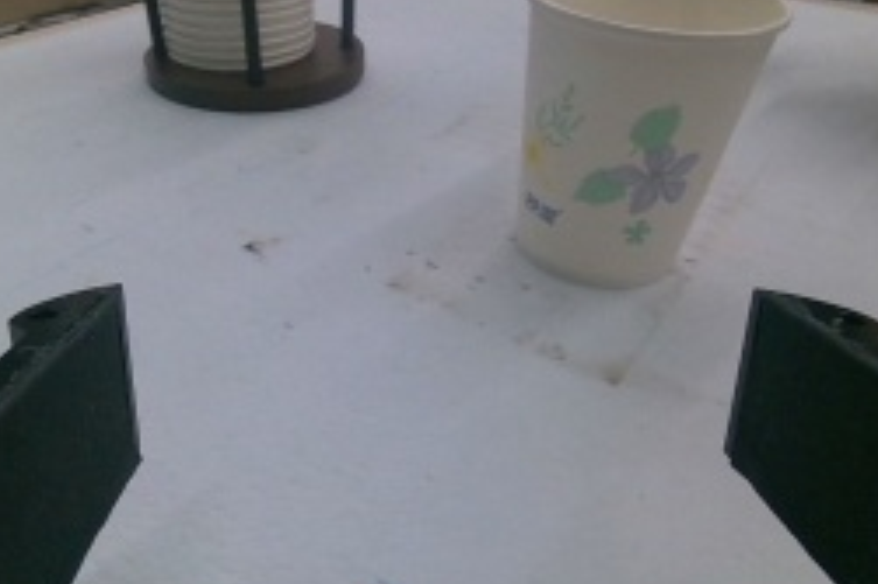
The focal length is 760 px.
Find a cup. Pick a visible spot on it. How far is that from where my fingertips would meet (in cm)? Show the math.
Where the fingertips would meet: pixel (429, 371), depth ≈ 11.4 cm
Cup: pixel (655, 33), depth ≈ 18.5 cm
Ahead = object depth − fingertip depth = 18.5 − 11.4 = 7.1 cm
Right of the fingertips ≈ 6.2 cm
Down from the fingertips ≈ -7.8 cm
Straight-line distance = √(ahead² + right² + down²) = √(7.1² + 6.2² + (-7.8)²) = 12.2 cm
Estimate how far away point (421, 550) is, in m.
0.157
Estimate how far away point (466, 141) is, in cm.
32.0
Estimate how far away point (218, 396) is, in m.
0.192
